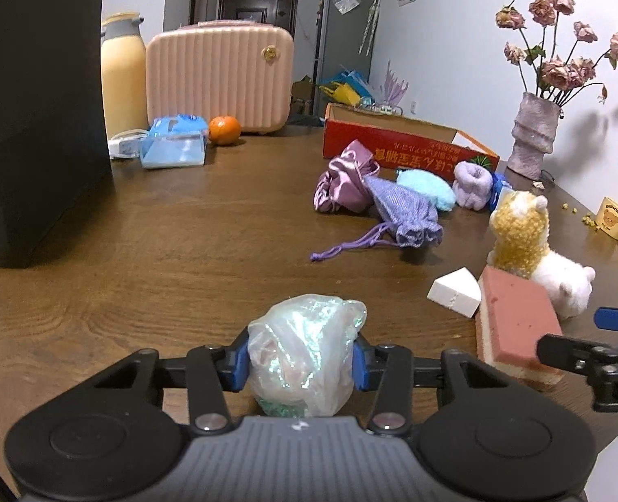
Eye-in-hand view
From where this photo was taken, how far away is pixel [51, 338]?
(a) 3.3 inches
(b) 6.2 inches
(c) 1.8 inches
b

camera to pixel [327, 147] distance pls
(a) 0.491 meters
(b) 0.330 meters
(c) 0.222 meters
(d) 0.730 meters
a

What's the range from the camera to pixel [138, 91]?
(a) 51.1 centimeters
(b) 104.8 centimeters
a

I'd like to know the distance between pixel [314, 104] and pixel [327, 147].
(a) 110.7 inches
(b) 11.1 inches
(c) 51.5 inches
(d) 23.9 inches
a

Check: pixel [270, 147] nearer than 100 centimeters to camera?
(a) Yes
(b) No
a

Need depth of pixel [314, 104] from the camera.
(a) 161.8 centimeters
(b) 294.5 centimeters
b

